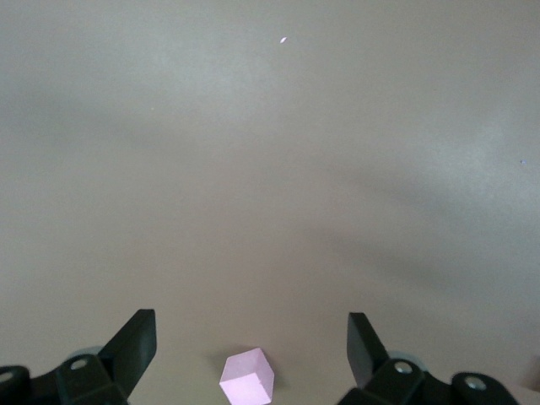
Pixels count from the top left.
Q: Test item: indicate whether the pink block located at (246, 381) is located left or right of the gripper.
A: Should be left.
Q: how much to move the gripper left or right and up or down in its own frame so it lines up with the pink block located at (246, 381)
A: Move 3 centimetres to the left and 24 centimetres down.
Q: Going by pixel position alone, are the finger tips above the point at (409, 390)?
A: Yes.
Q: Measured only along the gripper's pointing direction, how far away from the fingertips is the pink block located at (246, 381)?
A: Looks like 32 centimetres.
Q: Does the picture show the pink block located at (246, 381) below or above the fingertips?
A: In the picture, the pink block located at (246, 381) is below the fingertips.
